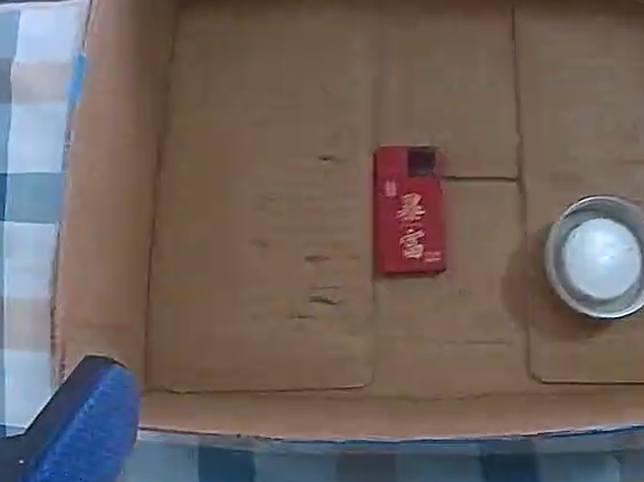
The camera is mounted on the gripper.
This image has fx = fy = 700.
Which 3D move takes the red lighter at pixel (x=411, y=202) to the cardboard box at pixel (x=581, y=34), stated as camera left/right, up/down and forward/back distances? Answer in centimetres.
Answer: right by 10.5 centimetres, up by 10.0 centimetres, forward by 4.6 centimetres
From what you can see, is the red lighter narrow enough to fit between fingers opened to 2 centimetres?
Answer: no
